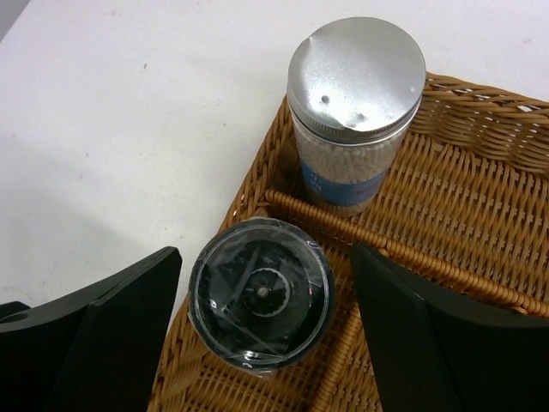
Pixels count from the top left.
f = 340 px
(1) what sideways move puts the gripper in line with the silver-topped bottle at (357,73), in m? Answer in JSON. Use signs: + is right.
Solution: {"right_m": 0.039}
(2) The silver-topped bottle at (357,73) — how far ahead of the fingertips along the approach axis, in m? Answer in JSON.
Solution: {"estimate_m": 0.053}
